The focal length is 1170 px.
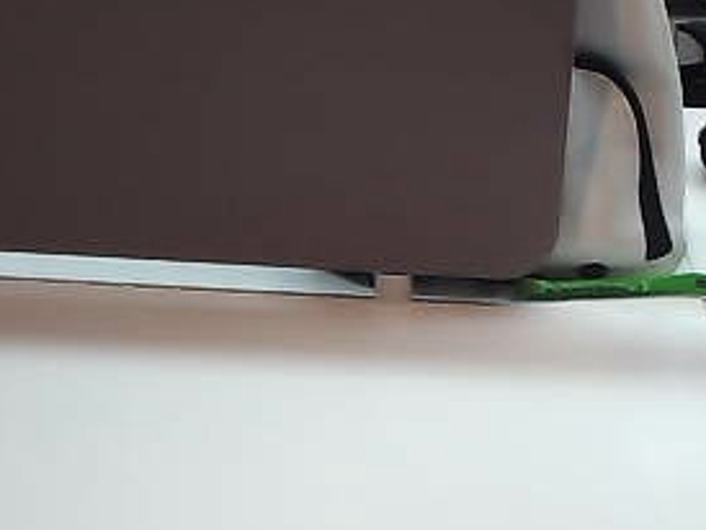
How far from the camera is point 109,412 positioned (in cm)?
58.7

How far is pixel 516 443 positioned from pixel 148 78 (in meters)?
0.31

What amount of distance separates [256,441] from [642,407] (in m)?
0.20

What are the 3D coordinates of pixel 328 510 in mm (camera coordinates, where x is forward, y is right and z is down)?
(495, -11, 105)

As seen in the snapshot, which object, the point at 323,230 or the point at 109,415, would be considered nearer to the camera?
the point at 109,415

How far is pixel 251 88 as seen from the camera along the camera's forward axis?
699 millimetres

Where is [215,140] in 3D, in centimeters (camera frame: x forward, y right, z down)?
(71.2, -8.1, -7.3)

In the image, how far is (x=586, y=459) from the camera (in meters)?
0.54

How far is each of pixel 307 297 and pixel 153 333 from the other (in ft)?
0.35

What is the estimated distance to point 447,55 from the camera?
0.68 metres

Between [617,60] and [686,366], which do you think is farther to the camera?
[617,60]

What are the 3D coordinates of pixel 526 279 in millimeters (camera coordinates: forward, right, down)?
(744, 111, 9)

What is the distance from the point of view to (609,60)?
74.5 centimetres

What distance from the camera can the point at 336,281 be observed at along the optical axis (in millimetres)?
772

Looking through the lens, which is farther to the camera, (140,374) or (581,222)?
(581,222)

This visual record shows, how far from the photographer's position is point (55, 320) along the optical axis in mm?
705

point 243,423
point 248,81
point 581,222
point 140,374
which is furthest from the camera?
point 581,222

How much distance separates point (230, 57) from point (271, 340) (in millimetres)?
164

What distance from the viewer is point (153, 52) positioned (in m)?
0.70

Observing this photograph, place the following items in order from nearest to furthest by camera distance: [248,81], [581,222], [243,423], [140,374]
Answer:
[243,423]
[140,374]
[248,81]
[581,222]

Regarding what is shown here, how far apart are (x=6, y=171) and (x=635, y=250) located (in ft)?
1.30

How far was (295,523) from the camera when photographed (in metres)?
0.48

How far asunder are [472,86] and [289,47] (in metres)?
0.11
